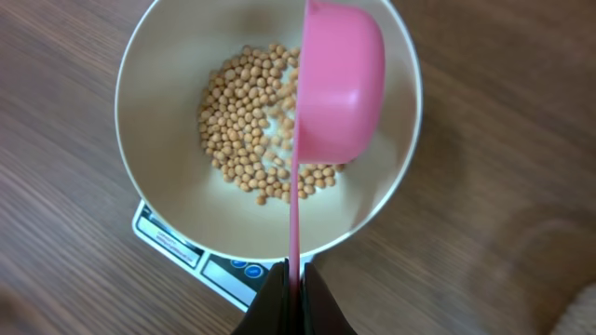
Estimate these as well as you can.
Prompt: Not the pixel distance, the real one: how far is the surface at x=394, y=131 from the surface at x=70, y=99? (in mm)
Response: 309 mm

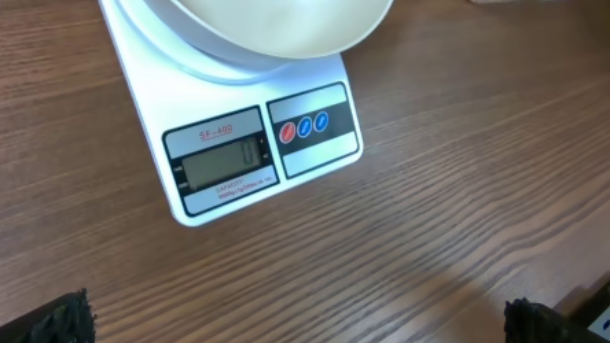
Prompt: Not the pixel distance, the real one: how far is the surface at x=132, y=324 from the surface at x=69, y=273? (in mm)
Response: 48 mm

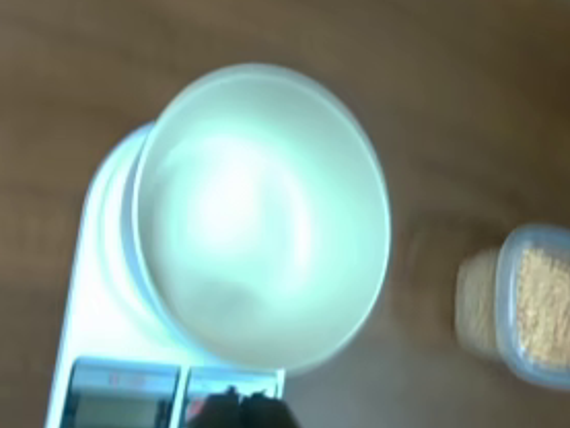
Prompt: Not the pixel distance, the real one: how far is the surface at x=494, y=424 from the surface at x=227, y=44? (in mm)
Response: 392 mm

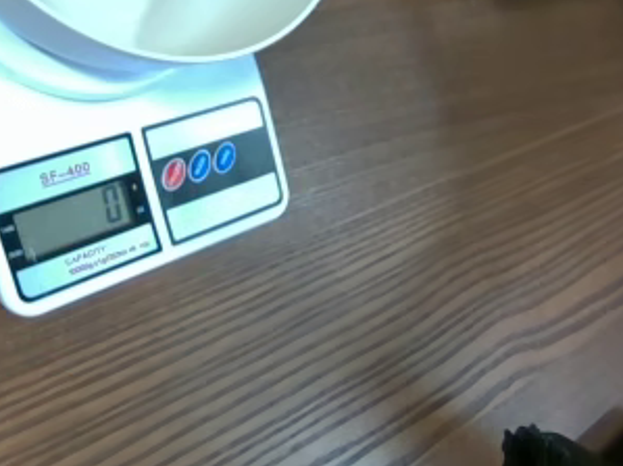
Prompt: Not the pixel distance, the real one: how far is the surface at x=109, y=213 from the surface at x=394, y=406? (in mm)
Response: 207 mm

